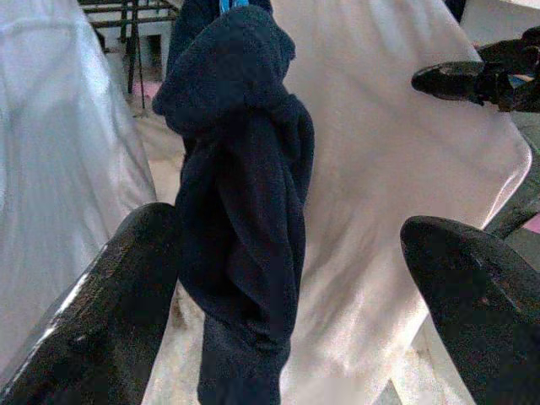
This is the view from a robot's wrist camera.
**Which is closer: point (251, 319), point (453, 309)?**
Point (453, 309).

**How far into the scene is point (216, 312), counting from the camera (mm)? Write numbers in words.**
One hundred seventy-eight millimetres.

**How far is point (307, 146) from point (216, 312) (mm)? Write numbers in words.**
Ninety-seven millimetres.

**How far into the scene is point (497, 282), counting from the camera (mm)? Write numbers in words.**
Sixty-six millimetres.

**How far does point (263, 221) lie from the point of view of this shot (mm)? Write numbers in words.**
One hundred fifty millimetres.

**Camera distance of point (422, 92) (mm)? Write numbers in words.**
Three hundred thirty-five millimetres.

